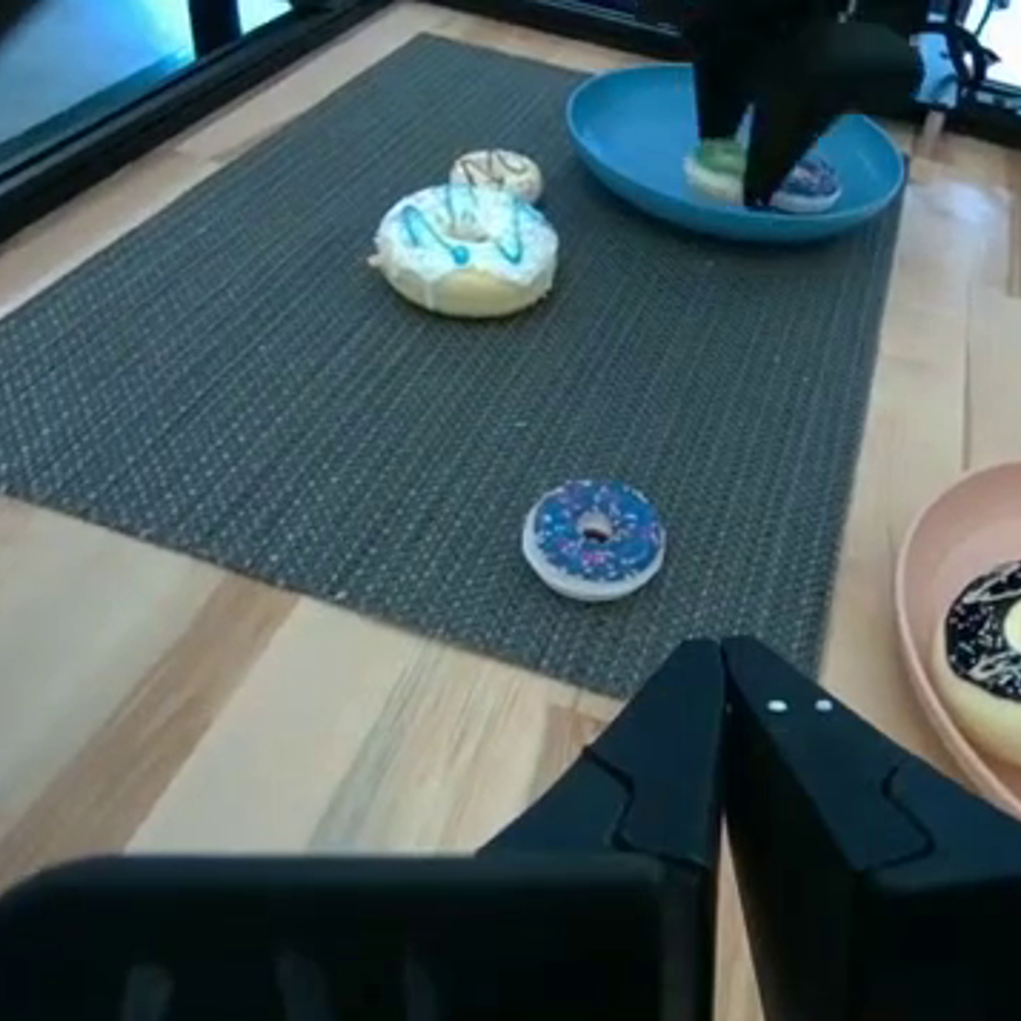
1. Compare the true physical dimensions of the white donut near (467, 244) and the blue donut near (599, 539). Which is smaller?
blue donut
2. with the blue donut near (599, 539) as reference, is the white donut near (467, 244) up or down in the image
up
